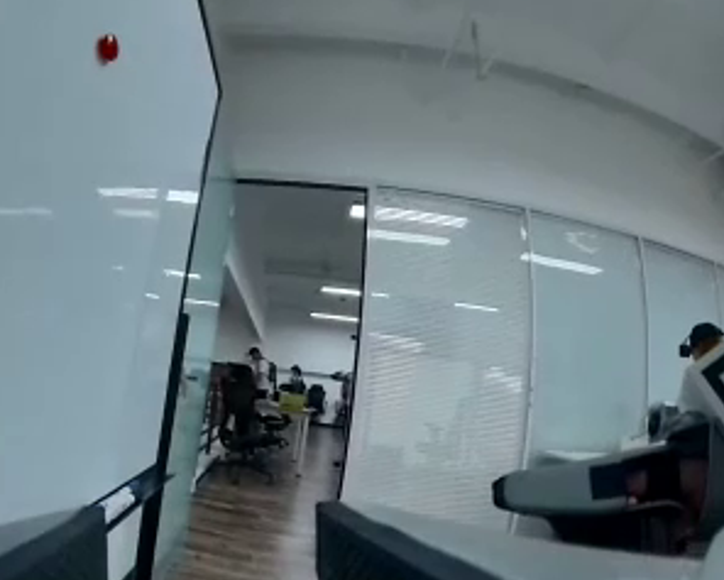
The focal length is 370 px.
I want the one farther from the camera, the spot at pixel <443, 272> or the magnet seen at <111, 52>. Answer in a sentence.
Between the spot at pixel <443, 272> and the magnet seen at <111, 52>, the one lying at greater depth is the spot at pixel <443, 272>.

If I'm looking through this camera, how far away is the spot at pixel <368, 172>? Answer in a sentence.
Relative to the camera, the spot at pixel <368, 172> sits at a depth of 8.2 ft.

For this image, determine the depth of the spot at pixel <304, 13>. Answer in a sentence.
The camera is separated from the spot at pixel <304, 13> by 7.5 ft.

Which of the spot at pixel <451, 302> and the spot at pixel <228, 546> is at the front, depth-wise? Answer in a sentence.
Out of the spot at pixel <451, 302> and the spot at pixel <228, 546>, closest to the camera is the spot at pixel <228, 546>.

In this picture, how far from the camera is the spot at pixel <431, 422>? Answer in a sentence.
From where the picture was taken, the spot at pixel <431, 422> is about 7.3 ft away.

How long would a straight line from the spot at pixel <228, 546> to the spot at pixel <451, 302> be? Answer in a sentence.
The Euclidean distance from the spot at pixel <228, 546> to the spot at pixel <451, 302> measures 6.6 ft.

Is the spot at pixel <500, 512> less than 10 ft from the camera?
yes

